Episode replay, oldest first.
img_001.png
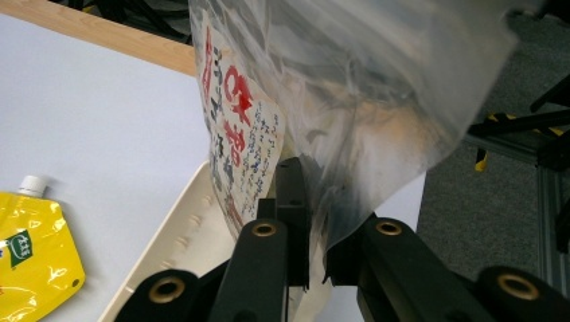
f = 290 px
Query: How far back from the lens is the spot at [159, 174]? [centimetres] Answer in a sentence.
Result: The depth at the spot at [159, 174] is 34.0cm.
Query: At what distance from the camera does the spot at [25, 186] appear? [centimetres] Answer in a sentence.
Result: The spot at [25, 186] is at a depth of 30.1cm.
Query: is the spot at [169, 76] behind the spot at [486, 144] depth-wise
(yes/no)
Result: No
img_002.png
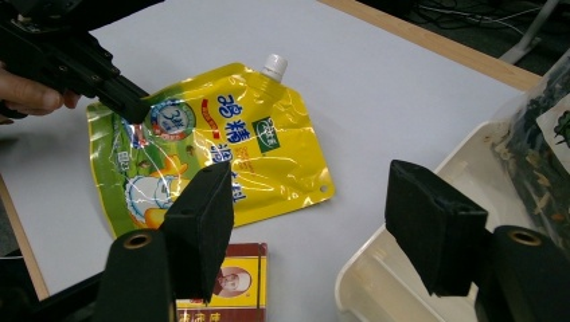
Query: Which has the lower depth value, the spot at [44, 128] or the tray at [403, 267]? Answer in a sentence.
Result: Looking at the spot at [44, 128] and the tray at [403, 267], what sits nearer the lens is the tray at [403, 267].
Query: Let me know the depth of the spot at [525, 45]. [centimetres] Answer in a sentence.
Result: The camera is separated from the spot at [525, 45] by 138.9cm.
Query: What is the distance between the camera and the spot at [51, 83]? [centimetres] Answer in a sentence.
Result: The camera is separated from the spot at [51, 83] by 23.8cm.
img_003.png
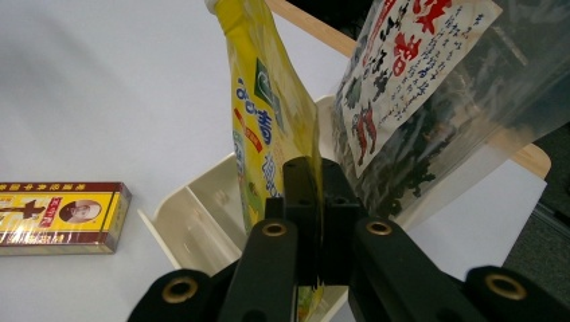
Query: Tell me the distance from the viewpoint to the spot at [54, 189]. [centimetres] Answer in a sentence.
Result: From the lens, the spot at [54, 189] is about 25.8cm away.
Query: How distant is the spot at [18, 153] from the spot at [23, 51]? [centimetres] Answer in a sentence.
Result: The spot at [23, 51] and the spot at [18, 153] sit about 18.5cm from each other.
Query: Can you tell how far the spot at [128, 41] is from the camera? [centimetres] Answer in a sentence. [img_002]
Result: The spot at [128, 41] appears at a camera distance of 45.5cm.
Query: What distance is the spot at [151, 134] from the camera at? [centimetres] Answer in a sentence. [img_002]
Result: The estimated depth of the spot at [151, 134] from the camera is 26.9cm.
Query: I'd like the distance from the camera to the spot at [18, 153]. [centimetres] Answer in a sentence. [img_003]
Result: The camera sees the spot at [18, 153] at a depth of 30.4cm.
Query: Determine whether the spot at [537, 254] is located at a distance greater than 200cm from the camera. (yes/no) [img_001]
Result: No
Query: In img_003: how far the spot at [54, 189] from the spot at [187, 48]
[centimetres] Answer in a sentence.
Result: Between the spot at [54, 189] and the spot at [187, 48], the distance is 26.3cm.
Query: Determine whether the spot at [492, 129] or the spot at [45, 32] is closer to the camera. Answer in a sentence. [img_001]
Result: Of the spot at [492, 129] and the spot at [45, 32], the camera is closer to the spot at [45, 32].
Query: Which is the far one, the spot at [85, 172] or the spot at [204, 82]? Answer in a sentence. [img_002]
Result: Between the spot at [85, 172] and the spot at [204, 82], the one lying at greater depth is the spot at [85, 172].
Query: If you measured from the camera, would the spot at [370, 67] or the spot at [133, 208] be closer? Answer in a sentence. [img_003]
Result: The nearer to the camera, of the spot at [370, 67] and the spot at [133, 208], is the spot at [370, 67].
